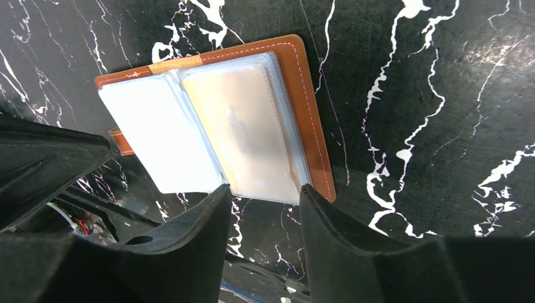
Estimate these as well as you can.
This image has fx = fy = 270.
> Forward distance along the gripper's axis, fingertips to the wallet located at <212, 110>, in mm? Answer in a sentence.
The approach-axis offset between the TCP and the wallet located at <212, 110> is 40 millimeters.
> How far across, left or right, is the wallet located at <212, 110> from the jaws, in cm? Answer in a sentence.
Laterally, the wallet located at <212, 110> lies away from the gripper tips by 3 centimeters left.
